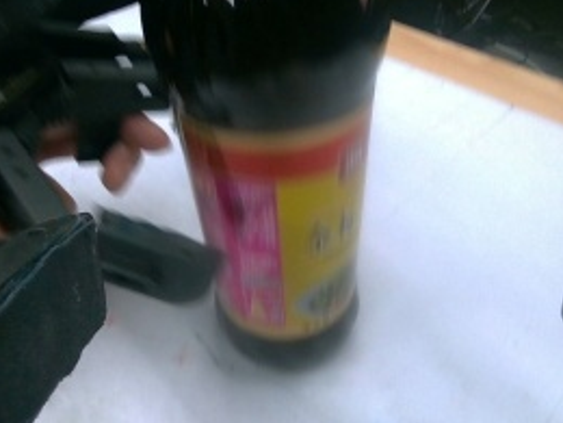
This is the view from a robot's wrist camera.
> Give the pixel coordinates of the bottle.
(280, 159)
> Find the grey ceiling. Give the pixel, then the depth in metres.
I can't tell, because I don't see any grey ceiling.
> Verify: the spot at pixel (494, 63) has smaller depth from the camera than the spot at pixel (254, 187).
No.
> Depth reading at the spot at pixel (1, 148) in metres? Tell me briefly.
From the lens, the spot at pixel (1, 148) is about 0.154 m away.
